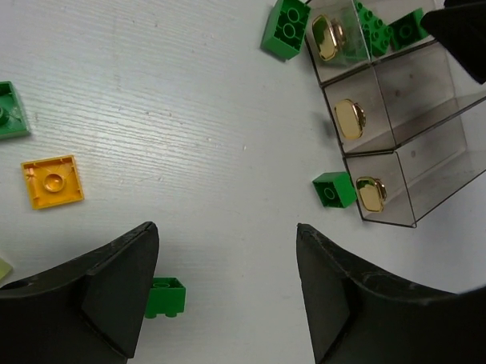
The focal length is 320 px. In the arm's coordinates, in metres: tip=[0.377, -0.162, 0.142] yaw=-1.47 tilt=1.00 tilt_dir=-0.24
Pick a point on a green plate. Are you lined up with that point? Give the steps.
Green plate: at (3, 110)
Spot straight below the gripper: (162, 219)
Offset right in the picture ~ -0.107 m
Offset up in the picture ~ 0.072 m
Picture right, in the arm's axes = (cos(yaw), sin(yaw)) = (cos(-1.47), sin(-1.47)) = (0.101, -0.995)
Picture up, in the arm's axes = (-sin(yaw), cos(yaw)) = (0.995, 0.101)
Move = offset right * picture right + offset up * picture up = -0.107 * (0.101, -0.995) + 0.072 * (0.995, 0.101) = (0.061, 0.114) m
Target = tip + move = (0.377, -0.162) + (0.061, 0.114) = (0.438, -0.048) m
Length of the move = sqrt(0.061**2 + 0.114**2) = 0.129 m
Lined up (within 0.02 m)? 0.129 >= 0.02, so no
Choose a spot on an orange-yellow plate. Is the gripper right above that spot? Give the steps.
Orange-yellow plate: at (52, 181)
Spot straight below the gripper: (162, 219)
Offset right in the picture ~ -0.080 m
Offset up in the picture ~ 0.028 m
Picture right, in the arm's axes = (cos(yaw), sin(yaw)) = (cos(-1.47), sin(-1.47)) = (0.101, -0.995)
Picture up, in the arm's axes = (-sin(yaw), cos(yaw)) = (0.995, 0.101)
Move = offset right * picture right + offset up * picture up = -0.080 * (0.101, -0.995) + 0.028 * (0.995, 0.101) = (0.020, 0.082) m
Target = tip + move = (0.377, -0.162) + (0.020, 0.082) = (0.397, -0.080) m
Length of the move = sqrt(0.020**2 + 0.082**2) = 0.084 m
Lined up (within 0.02 m)? 0.084 >= 0.02, so no
